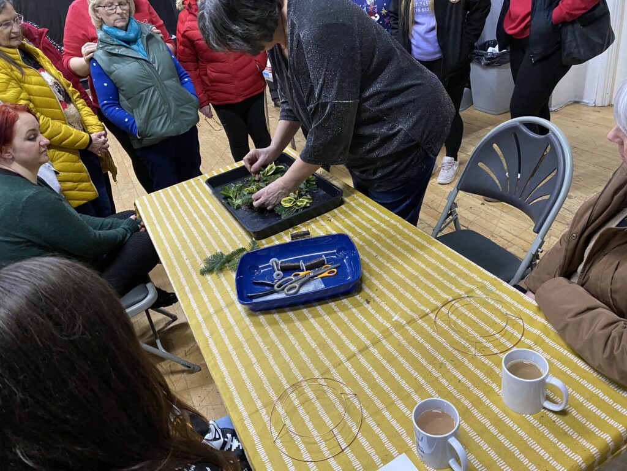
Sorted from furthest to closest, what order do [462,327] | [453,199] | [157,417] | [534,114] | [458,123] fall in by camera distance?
[458,123] > [534,114] > [453,199] > [462,327] > [157,417]

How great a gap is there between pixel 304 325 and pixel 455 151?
236 centimetres

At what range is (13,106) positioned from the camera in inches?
62.5

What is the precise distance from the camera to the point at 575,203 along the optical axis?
258cm

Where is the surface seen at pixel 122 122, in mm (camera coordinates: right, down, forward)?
(-994, -587, 2256)

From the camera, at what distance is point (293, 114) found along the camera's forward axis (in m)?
1.66

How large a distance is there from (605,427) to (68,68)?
8.95ft

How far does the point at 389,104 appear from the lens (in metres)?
1.35

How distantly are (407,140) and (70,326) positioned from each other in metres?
1.11

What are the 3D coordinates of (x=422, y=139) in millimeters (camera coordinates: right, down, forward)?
(355, -311, 1409)

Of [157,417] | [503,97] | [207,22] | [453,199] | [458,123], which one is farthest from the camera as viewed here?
[503,97]

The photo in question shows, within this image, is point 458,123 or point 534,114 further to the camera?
point 458,123

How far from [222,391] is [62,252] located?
99 centimetres

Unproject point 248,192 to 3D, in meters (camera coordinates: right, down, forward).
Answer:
(-0.25, -0.16, 1.65)

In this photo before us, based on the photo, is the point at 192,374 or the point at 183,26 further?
the point at 183,26

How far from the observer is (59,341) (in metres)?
0.57

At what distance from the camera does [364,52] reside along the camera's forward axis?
4.07 ft

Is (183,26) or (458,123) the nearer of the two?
(183,26)

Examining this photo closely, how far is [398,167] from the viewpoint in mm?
1453

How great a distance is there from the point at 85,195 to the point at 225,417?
145 cm

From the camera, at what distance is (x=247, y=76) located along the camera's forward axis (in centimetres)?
267

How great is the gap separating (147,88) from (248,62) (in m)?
0.69

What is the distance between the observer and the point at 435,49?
9.29 feet
